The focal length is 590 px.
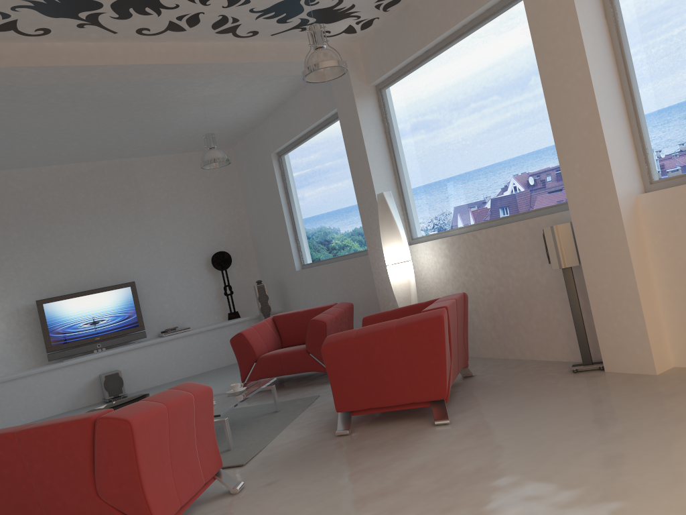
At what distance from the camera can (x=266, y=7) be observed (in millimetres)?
5195

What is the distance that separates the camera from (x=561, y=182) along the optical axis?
4.73m

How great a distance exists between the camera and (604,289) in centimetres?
418

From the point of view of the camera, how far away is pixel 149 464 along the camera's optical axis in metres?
2.80

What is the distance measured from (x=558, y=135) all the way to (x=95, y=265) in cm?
715

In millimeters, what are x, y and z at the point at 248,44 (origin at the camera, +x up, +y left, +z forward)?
(2102, 937, 5870)

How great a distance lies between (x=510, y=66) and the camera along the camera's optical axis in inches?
195

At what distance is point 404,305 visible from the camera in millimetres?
5952

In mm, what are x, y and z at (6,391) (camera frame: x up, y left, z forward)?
(-1746, 4376, 7723)

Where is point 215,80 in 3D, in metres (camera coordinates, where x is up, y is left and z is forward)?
(2.01, 1.45, 6.73)

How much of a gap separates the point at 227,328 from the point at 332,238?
245 centimetres

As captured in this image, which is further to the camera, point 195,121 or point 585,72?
point 195,121

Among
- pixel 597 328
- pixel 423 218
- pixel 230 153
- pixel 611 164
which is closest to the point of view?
pixel 611 164

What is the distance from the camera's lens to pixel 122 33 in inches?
201

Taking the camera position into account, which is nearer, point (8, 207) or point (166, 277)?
point (8, 207)

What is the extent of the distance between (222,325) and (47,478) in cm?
638

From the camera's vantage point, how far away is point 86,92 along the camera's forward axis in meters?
6.27

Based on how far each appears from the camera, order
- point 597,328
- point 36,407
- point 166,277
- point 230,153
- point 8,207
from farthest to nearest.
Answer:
point 230,153 > point 166,277 > point 8,207 > point 36,407 > point 597,328

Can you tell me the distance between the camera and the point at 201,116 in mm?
7990

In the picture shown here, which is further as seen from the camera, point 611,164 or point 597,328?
point 597,328

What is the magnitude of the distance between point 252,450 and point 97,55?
3588mm

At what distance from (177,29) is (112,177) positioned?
15.0 feet

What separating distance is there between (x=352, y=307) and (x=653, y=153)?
3653 millimetres
